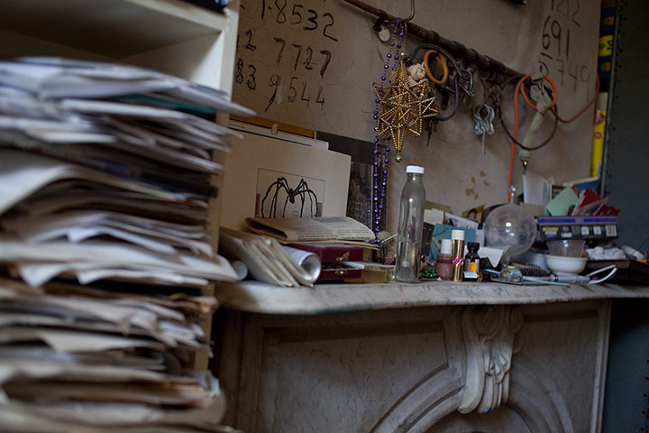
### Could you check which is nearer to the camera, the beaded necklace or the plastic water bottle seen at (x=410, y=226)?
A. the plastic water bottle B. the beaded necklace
A

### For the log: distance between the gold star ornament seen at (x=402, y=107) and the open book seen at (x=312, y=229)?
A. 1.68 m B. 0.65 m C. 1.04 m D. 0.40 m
D

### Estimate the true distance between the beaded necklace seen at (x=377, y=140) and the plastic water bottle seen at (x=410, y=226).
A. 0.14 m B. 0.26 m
B

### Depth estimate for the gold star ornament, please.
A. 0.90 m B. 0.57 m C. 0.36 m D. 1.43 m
D

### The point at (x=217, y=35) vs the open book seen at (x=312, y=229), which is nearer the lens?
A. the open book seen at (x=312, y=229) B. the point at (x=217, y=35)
B

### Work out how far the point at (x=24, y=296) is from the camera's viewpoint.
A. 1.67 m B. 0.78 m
B

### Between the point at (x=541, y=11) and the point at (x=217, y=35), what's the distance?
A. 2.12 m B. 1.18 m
B

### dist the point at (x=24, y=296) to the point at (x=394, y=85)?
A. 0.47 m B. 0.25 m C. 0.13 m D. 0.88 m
D

